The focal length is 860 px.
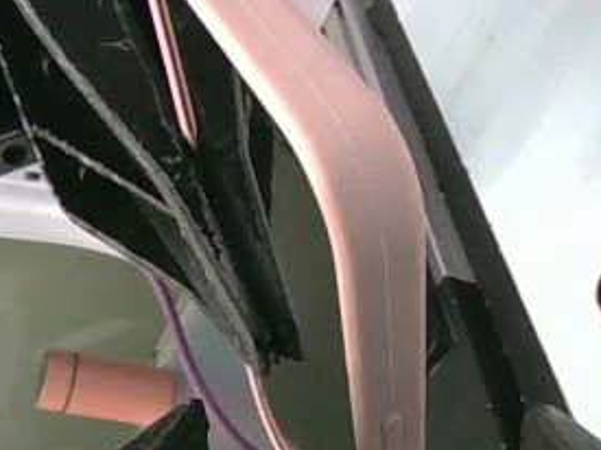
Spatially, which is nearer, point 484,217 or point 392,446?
point 392,446

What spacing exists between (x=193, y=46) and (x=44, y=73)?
0.185 feet

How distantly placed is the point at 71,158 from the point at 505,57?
33.0 centimetres

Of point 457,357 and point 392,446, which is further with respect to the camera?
point 457,357

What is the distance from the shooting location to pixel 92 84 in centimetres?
17.0

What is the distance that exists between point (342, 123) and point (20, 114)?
140 mm

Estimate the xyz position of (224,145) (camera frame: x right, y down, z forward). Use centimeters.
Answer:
(-1.5, -1.5, 17.3)

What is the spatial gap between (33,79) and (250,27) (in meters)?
0.10

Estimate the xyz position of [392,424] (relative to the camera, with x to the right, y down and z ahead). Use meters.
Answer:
(0.014, 0.031, 0.129)

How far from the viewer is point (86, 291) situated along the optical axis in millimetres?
1337

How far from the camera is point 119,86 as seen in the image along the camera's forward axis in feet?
0.56

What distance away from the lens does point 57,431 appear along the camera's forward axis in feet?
4.81

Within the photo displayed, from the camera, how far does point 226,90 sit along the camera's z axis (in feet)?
0.54

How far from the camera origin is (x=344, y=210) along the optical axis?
10.1 centimetres

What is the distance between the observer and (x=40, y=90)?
7.84 inches

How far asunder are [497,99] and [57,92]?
32.9 centimetres

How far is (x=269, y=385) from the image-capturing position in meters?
0.19

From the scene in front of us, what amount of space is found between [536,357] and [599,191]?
3.22 inches

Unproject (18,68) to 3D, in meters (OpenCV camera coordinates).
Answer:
(-0.061, -0.034, 0.197)

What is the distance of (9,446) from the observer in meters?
1.47
